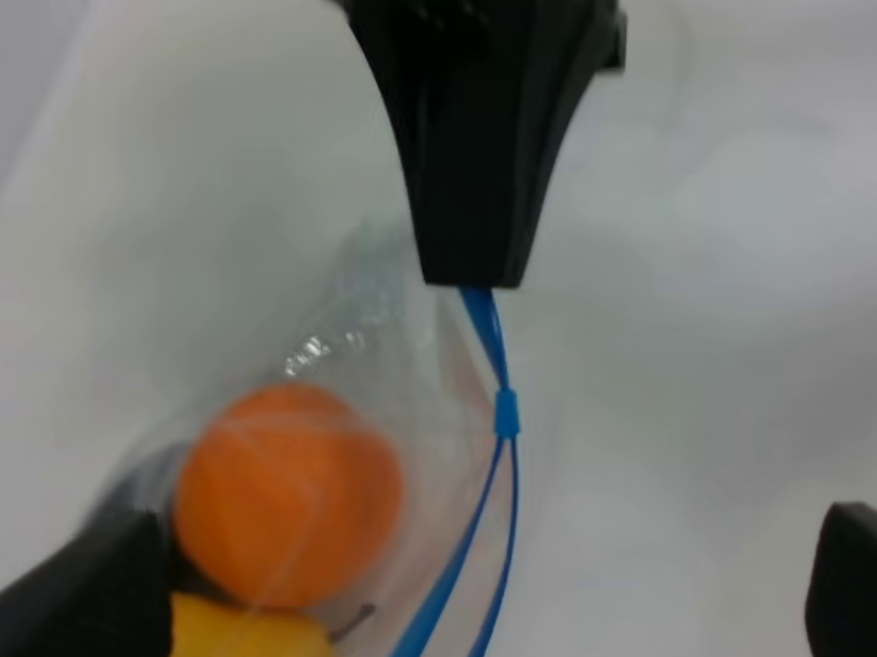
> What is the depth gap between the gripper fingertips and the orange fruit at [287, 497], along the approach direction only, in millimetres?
Approx. 159 millimetres.
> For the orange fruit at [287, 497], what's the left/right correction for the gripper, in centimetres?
Close to 6.5 centimetres to the left.
